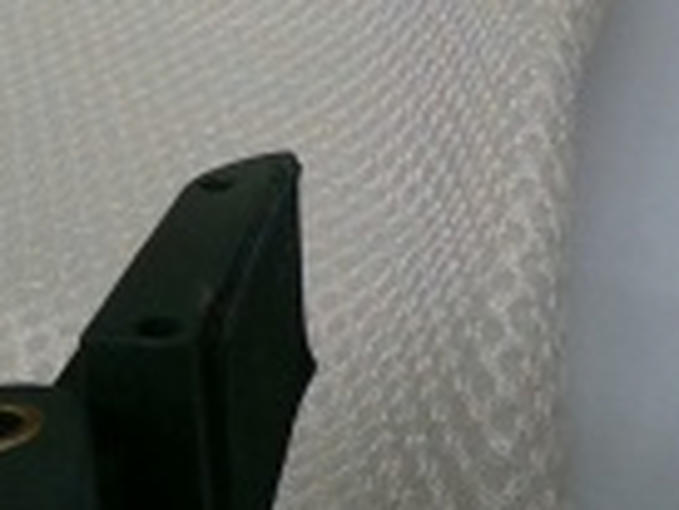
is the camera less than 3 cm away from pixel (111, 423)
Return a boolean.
False

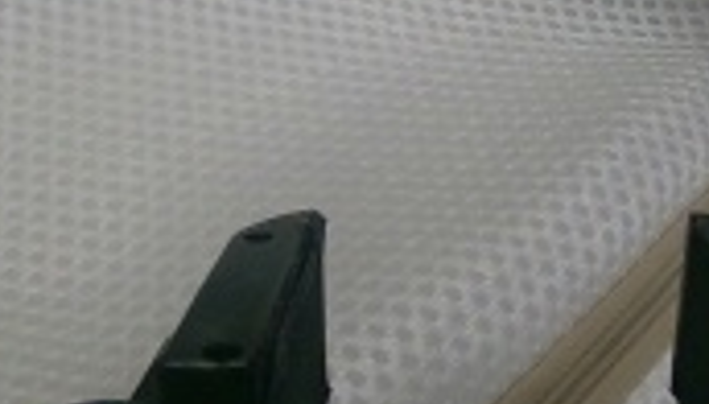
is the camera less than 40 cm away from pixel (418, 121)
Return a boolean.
True

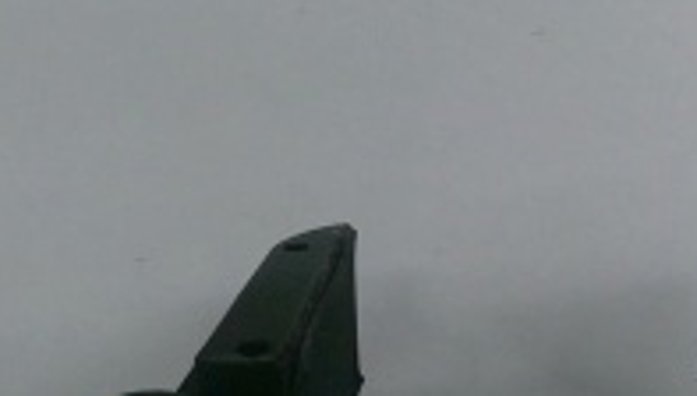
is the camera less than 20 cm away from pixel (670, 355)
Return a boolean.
True

